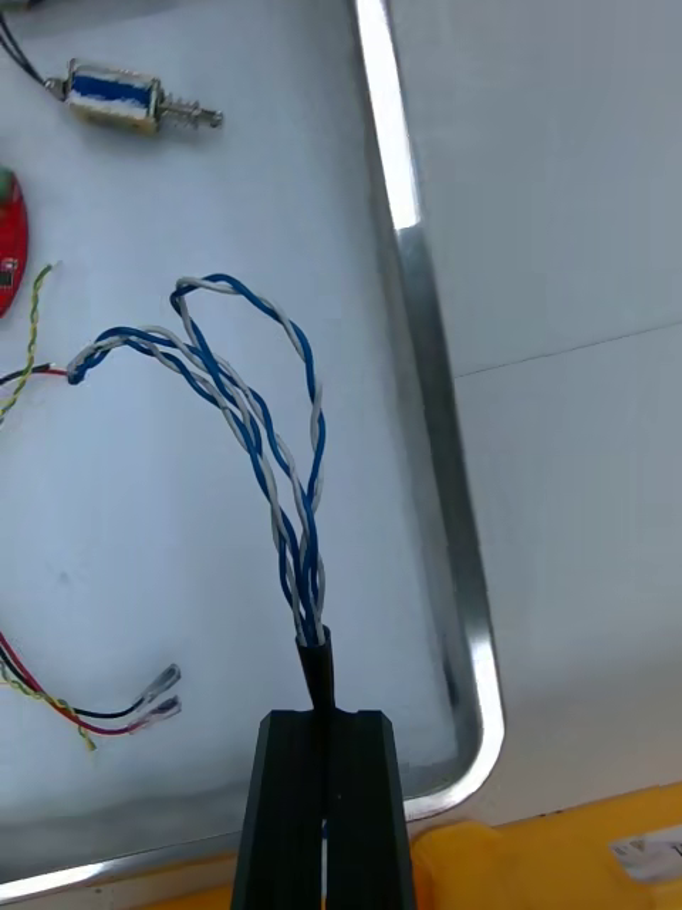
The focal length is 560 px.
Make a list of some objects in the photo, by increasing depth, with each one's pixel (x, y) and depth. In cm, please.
1. small metal solenoid: [98, 93], 19.0 cm
2. yellow green twisted wire: [30, 364], 21.5 cm
3. red black wire: [43, 368], 21.6 cm
4. metal tray: [185, 829], 22.9 cm
5. yellow plastic object: [559, 860], 23.6 cm
6. yellow plastic object: [216, 899], 25.7 cm

